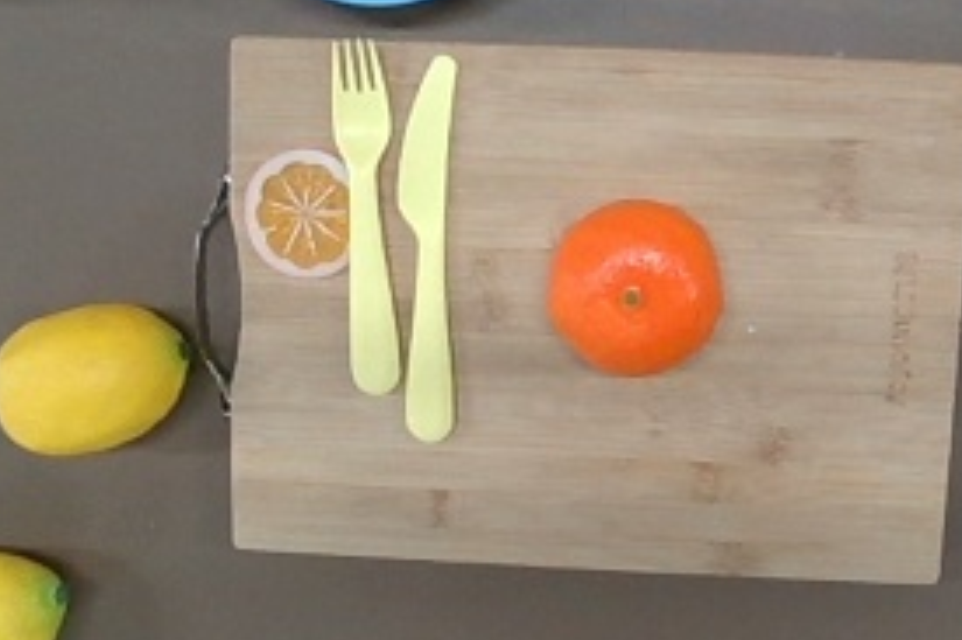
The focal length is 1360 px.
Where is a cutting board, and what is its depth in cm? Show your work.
Pixel: (792, 449)
Endpoints: (243, 292), (959, 326)
Size in the image = √((959 − 243)² + (326 − 292)²) = 717 px
Physical size ≈ 32.3 cm
Distance from the camera = focal length × physical size / size in the image = 1360 × 32.3 / 717 = 61.3 cm
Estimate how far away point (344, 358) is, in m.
0.62
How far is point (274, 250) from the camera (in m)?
0.61
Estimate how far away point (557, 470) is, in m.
0.62
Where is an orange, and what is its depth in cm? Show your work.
Pixel: (638, 292)
Endpoints: (636, 201), (636, 375)
Size in the image = 375 − 201 = 174 px
Physical size ≈ 7.3 cm
Distance from the camera = focal length × physical size / size in the image = 1360 × 7.3 / 174 = 57.1 cm
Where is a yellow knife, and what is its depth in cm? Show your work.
Pixel: (435, 99)
Endpoints: (423, 438), (427, 68)
Size in the image = √((427 − 423)² + (438 − 68)²) = 370 px
Physical size ≈ 16.7 cm
Distance from the camera = focal length × physical size / size in the image = 1360 × 16.7 / 370 = 61.4 cm
